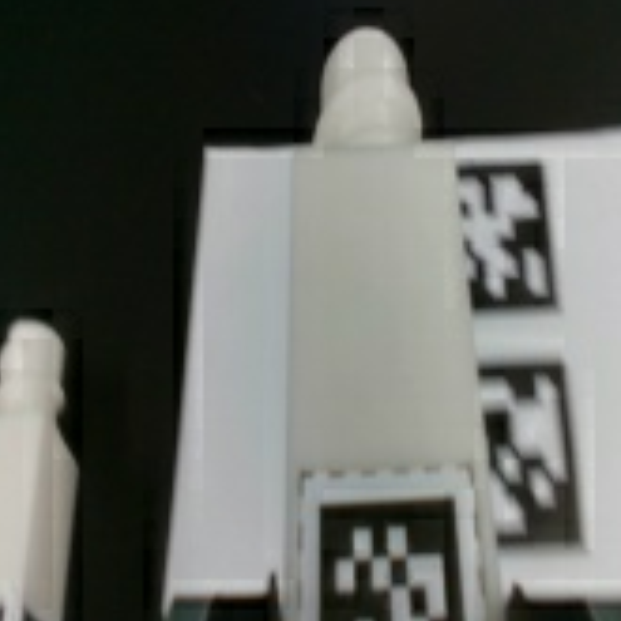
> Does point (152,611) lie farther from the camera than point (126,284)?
Nope
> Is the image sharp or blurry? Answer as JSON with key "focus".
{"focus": "blurry"}
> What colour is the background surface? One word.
Black
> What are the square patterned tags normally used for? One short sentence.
They help a camera identify and track an object's position and orientation.
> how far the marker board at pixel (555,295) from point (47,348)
0.208 metres
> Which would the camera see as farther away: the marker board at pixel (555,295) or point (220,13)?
Point (220,13)
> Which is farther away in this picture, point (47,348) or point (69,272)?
Point (69,272)
